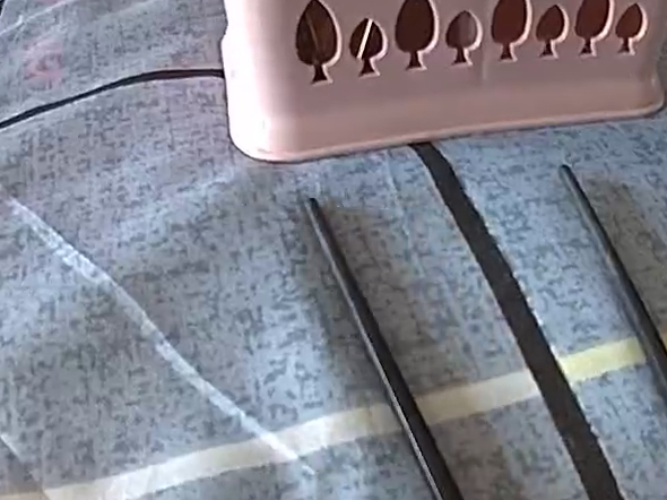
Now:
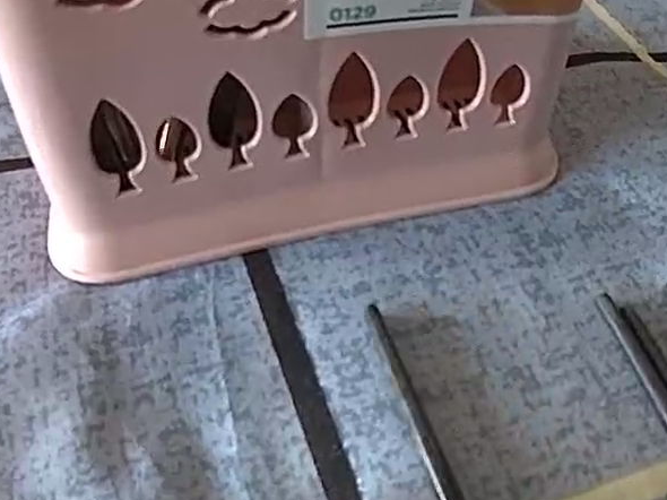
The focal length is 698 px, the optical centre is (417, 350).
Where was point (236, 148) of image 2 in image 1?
[414, 52]
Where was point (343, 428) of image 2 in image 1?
[512, 263]
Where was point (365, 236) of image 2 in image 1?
[513, 136]
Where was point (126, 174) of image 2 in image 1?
[320, 66]
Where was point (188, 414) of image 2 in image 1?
[378, 253]
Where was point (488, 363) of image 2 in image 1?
[624, 227]
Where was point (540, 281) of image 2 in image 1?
[659, 174]
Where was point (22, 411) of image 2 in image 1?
[227, 248]
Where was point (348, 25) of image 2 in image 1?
out of view
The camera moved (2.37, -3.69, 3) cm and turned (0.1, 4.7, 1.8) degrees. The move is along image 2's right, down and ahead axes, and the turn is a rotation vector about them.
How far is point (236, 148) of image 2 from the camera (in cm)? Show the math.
Same point in image 1: (414, 52)
Lens distortion: too large to triangulate
Depth ≈ 15.6 cm
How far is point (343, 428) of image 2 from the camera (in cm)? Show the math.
Same point in image 1: (512, 263)
Lens distortion: small
Without the rotation = (512, 263) rotated by (-0.1, -4.7, -1.8) degrees = (451, 263)
Disparity in y = 263 − 428 = -165 px
Pixels from centre = 263 − 350 = -87 px
Depth = (focal length × move down − pixels from centre × move ahead) / disparity = (698 × (-3.69) − (-87) × 3) / (-165) = (-2575.62 − (-261)) / (-165) = -2314.62 / (-165) = 14.0 cm
